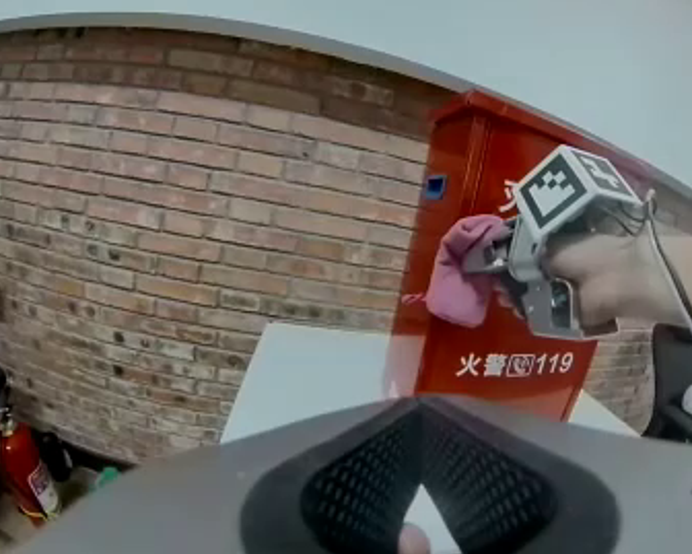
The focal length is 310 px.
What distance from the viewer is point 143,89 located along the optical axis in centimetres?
68.3

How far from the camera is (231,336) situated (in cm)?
86.5

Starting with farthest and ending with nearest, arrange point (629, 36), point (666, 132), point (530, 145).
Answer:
point (666, 132), point (629, 36), point (530, 145)

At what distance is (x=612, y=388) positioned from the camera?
1033 mm

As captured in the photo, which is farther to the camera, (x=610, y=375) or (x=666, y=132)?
(x=610, y=375)

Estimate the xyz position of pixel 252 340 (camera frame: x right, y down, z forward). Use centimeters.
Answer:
(-25.9, 17.6, 87.0)

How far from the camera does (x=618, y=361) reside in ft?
3.26

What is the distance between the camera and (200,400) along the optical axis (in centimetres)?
91.9

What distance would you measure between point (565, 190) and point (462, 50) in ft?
1.91

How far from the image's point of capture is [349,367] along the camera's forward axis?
698mm

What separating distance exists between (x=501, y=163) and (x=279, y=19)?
0.56 meters

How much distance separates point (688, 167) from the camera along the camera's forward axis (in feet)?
2.13

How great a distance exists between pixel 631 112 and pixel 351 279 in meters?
0.98

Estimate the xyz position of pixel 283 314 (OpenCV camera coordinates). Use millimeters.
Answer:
(-169, 100, 853)

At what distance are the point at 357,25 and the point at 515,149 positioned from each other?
18.40 inches

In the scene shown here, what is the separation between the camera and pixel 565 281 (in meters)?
0.23

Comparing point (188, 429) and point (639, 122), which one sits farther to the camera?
point (188, 429)

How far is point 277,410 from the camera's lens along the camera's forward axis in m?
0.54

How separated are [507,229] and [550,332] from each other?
0.11 meters

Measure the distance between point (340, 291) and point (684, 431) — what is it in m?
1.23

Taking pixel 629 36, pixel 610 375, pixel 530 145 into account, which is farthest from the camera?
pixel 610 375

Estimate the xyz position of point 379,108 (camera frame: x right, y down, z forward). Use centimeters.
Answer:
(7.3, -42.9, 72.1)
